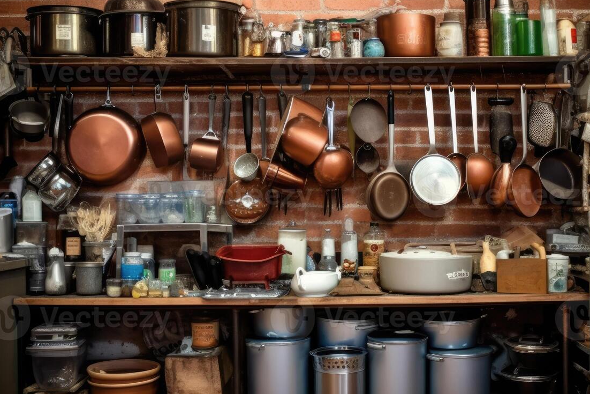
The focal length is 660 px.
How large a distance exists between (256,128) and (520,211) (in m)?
1.41

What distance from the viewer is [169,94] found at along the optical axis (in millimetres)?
3479

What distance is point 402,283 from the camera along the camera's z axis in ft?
9.41

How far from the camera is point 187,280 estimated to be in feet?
10.4

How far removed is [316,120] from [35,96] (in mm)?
1460

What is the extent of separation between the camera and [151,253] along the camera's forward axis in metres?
3.26

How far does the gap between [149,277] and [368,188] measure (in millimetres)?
1140

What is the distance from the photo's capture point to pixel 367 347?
298cm

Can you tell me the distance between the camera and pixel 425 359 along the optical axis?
295 cm

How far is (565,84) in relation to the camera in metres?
3.21

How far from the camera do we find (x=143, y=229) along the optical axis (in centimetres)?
315

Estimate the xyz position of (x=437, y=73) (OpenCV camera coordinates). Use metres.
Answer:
(0.74, -0.64, 3.37)

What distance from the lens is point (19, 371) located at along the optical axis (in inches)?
120

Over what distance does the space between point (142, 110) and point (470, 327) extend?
1.99 metres

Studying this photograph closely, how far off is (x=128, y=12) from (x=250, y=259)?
1310 millimetres

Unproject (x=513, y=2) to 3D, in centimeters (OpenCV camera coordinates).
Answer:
(111, -99, 331)

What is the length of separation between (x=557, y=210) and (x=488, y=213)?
0.35 metres

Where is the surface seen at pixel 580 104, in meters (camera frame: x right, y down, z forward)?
(1.41, -0.45, 3.17)
